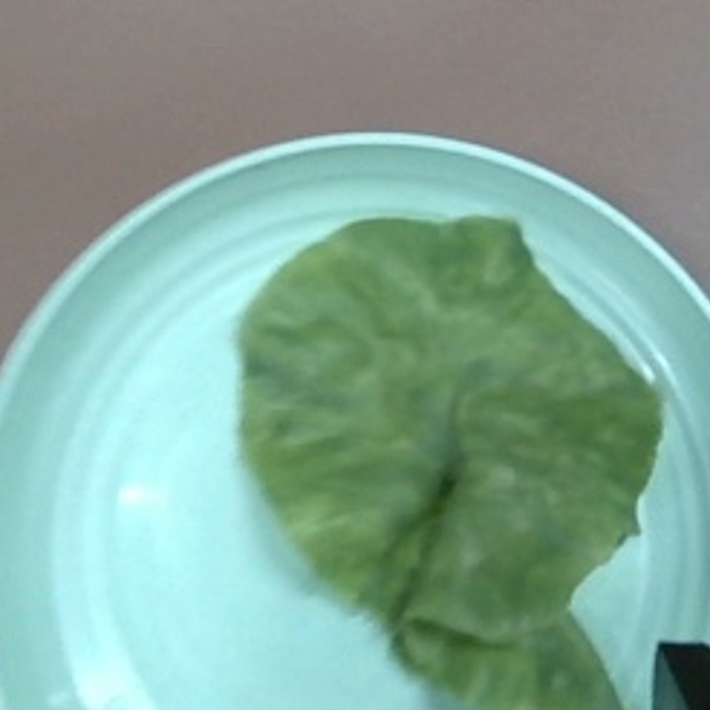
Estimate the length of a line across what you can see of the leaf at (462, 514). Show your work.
Actual size ~ 9.4 cm
Endpoints: (352, 606), (635, 372)
Size in the image = sqrt((635 - 352)**2 + (606 - 372)**2) = 367 px
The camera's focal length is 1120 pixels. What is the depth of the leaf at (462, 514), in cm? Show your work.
Distance from the camera = focal length * actual size / size in the image = 1120 * 9.4 / 367 = 28.7 cm
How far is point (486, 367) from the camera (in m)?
0.289
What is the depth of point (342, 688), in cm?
27.3
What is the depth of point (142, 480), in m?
0.284
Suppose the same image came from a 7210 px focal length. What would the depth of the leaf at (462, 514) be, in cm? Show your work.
Distance from the camera = focal length * actual size / size in the image = 7210 * 9.4 / 367 = 184.7 cm
